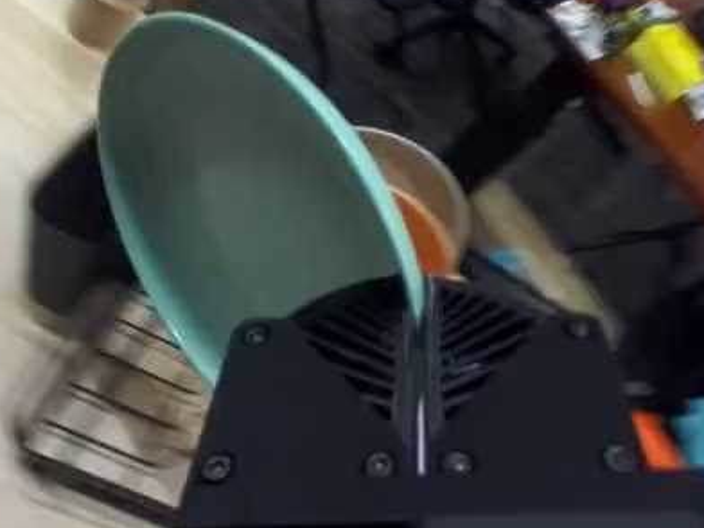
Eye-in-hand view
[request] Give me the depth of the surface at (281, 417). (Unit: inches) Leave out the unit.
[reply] 5.1
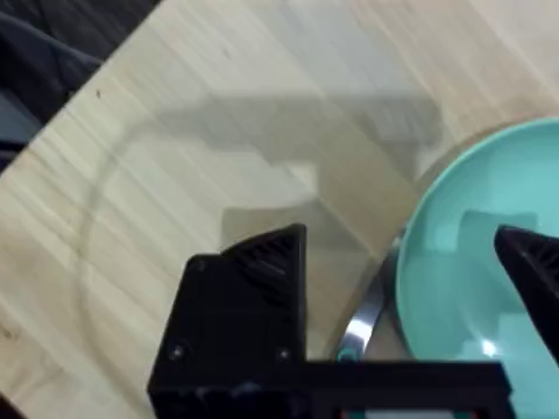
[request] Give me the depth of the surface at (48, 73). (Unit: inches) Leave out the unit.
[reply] 41.3
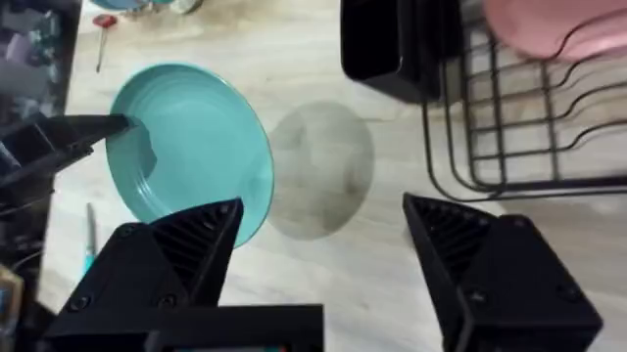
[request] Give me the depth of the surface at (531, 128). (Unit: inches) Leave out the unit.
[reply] 12.9
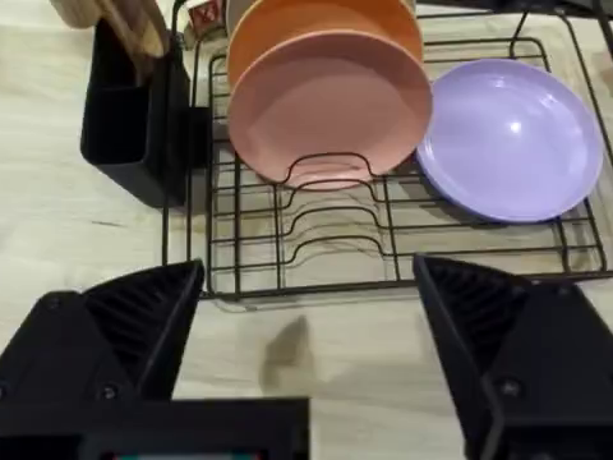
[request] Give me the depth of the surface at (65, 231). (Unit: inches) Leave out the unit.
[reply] 18.3
